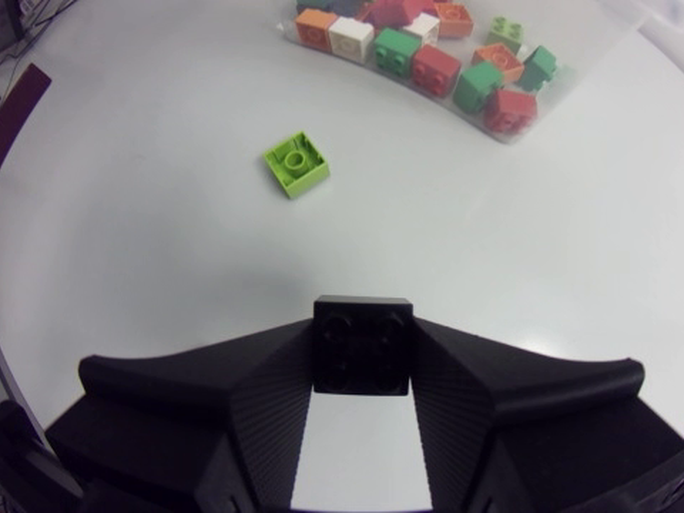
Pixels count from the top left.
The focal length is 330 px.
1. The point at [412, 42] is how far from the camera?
It's roughly 174 mm from the lens.
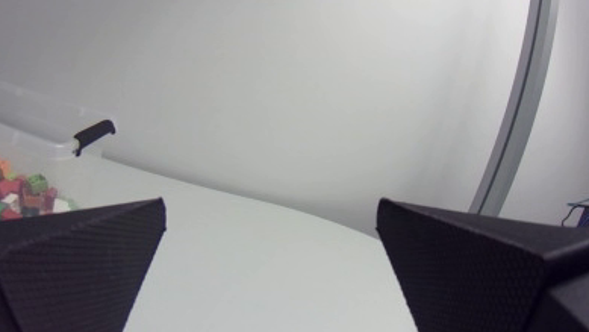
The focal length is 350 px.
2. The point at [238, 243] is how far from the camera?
It's roughly 607 mm from the lens.
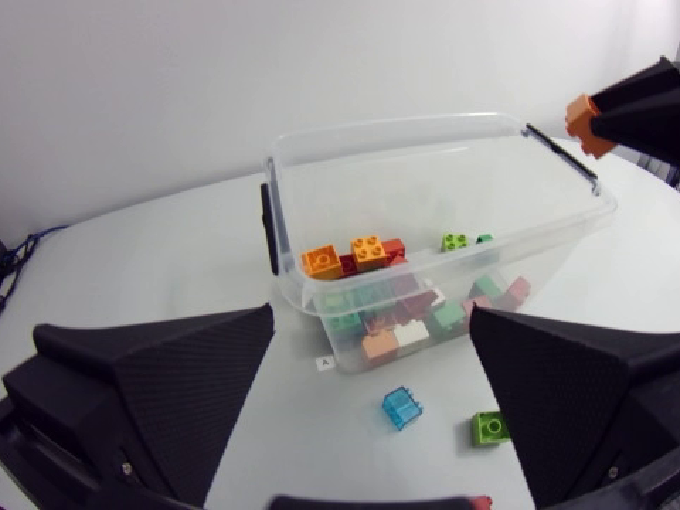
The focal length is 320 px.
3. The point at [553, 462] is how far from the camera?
It's roughly 50 mm from the lens.
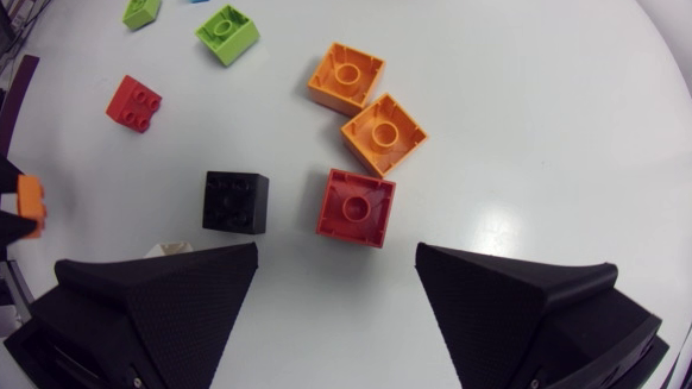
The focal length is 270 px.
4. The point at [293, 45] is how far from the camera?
It's roughly 157 mm from the lens.
